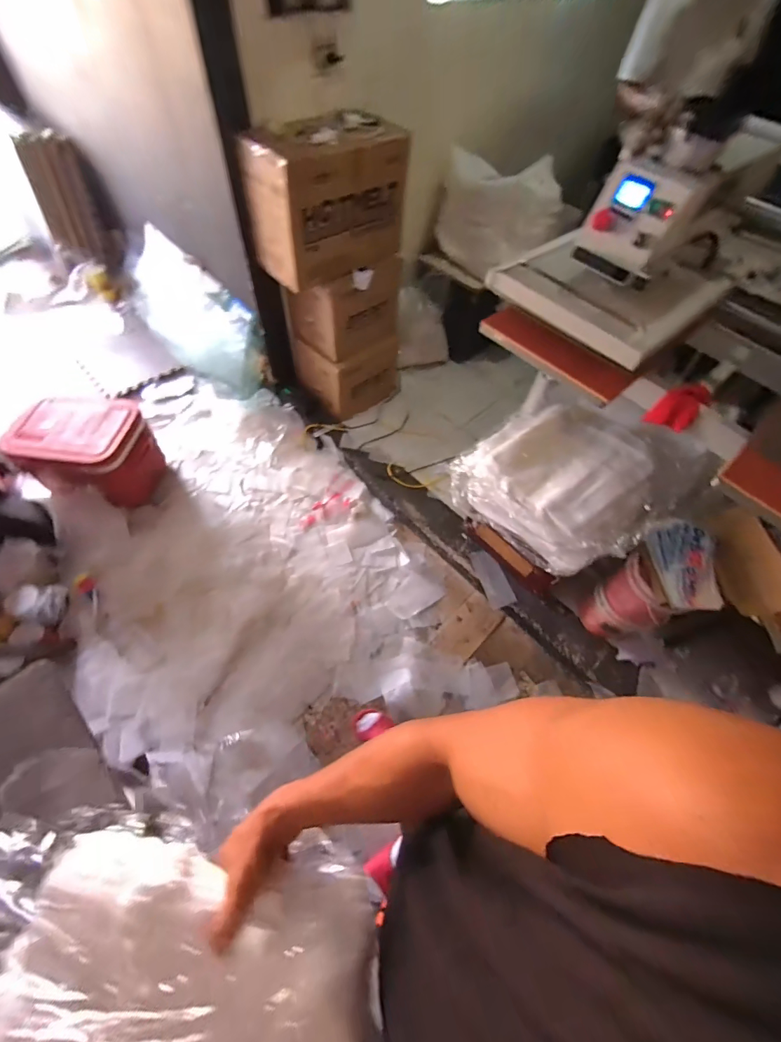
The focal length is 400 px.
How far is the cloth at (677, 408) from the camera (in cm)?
110.6
